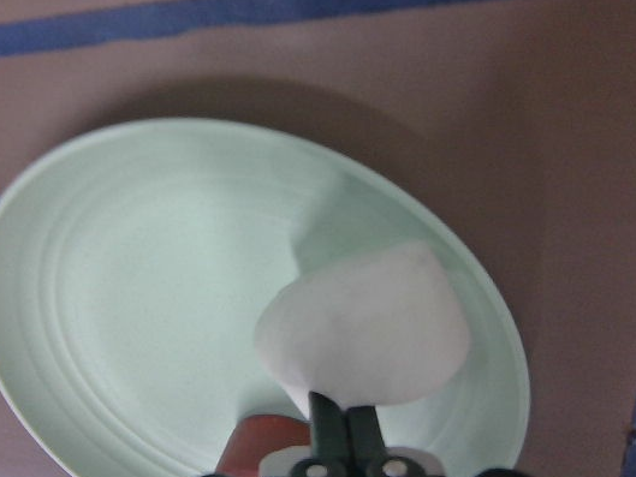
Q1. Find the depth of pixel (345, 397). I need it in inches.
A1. approx. 5.9 in

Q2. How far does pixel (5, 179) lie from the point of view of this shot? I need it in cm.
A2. approx. 20.2 cm

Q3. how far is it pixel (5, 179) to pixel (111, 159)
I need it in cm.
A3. approx. 6.0 cm

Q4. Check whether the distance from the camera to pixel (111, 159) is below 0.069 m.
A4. no

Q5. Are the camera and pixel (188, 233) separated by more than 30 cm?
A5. no

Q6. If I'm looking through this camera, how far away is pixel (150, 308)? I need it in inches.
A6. approx. 8.4 in

